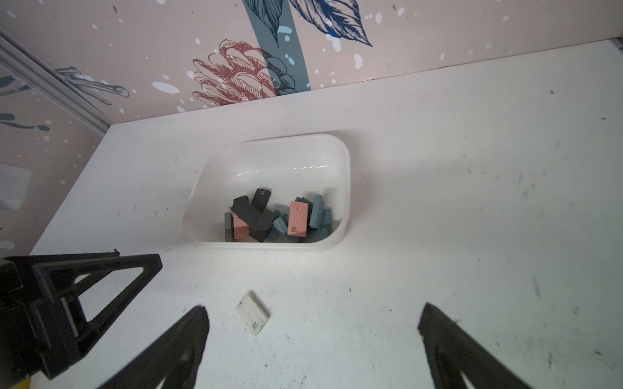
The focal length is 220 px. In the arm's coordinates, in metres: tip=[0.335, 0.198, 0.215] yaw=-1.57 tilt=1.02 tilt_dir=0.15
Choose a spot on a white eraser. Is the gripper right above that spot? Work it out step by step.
White eraser: pixel (256, 318)
Going straight down, the gripper lands at: (353, 327)
Gap right in the image ≈ -0.124 m
Gap up in the image ≈ 0.009 m
Image right, in the arm's axes = (cos(yaw), sin(yaw)) = (cos(-1.57), sin(-1.57)) = (0.001, -1.000)
Image up, in the arm's axes = (-sin(yaw), cos(yaw)) = (1.000, 0.001)
Move = gap right * image right + gap up * image up = -0.124 * (0.001, -1.000) + 0.009 * (1.000, 0.001) = (0.009, 0.124) m
Target = tip + move = (0.335, 0.198) + (0.009, 0.124) = (0.344, 0.322) m
Distance to move = sqrt(0.009^2 + 0.124^2) = 0.124 m
Lined up (within 0.02 m)? 0.124 >= 0.02, so no
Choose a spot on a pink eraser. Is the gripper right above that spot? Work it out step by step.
Pink eraser: pixel (297, 223)
Going straight down, the gripper lands at: (353, 327)
Gap right in the image ≈ -0.062 m
Gap up in the image ≈ 0.114 m
Image right, in the arm's axes = (cos(yaw), sin(yaw)) = (cos(-1.57), sin(-1.57)) = (0.001, -1.000)
Image up, in the arm's axes = (-sin(yaw), cos(yaw)) = (1.000, 0.001)
Move = gap right * image right + gap up * image up = -0.062 * (0.001, -1.000) + 0.114 * (1.000, 0.001) = (0.114, 0.062) m
Target = tip + move = (0.335, 0.198) + (0.114, 0.062) = (0.449, 0.260) m
Distance to move = sqrt(0.114^2 + 0.062^2) = 0.130 m
Lined up (within 0.02 m)? 0.130 >= 0.02, so no
